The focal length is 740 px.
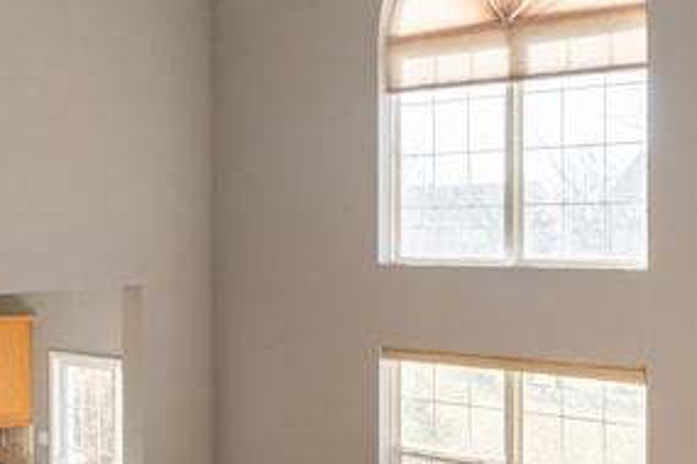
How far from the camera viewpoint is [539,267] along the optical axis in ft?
12.5

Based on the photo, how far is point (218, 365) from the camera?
5221 millimetres

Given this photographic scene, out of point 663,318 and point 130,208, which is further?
point 130,208

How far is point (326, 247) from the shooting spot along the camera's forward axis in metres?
4.67

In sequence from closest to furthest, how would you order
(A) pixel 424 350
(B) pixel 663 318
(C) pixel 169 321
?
(B) pixel 663 318, (A) pixel 424 350, (C) pixel 169 321

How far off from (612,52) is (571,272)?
3.70 feet

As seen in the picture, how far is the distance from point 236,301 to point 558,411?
2.33m

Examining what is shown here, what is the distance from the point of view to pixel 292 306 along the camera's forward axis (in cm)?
483

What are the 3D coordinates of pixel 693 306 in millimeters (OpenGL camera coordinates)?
(1633, -342, -3251)

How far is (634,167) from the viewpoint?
11.8ft

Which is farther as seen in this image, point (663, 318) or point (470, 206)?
point (470, 206)

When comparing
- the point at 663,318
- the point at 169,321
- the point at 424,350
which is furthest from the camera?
the point at 169,321

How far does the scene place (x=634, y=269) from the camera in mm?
3455

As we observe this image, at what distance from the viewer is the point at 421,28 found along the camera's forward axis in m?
4.48

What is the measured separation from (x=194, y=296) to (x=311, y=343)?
924 mm

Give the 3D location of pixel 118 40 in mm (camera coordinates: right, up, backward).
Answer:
(-1264, 1081, -4889)

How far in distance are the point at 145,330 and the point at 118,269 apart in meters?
0.40

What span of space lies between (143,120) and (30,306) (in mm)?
2492

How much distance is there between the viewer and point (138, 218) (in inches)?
194

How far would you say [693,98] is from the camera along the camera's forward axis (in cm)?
333

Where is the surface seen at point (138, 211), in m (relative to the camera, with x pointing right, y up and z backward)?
(-1.21, 0.10, -4.93)

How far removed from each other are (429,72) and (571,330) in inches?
67.7

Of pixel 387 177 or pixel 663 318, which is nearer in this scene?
pixel 663 318
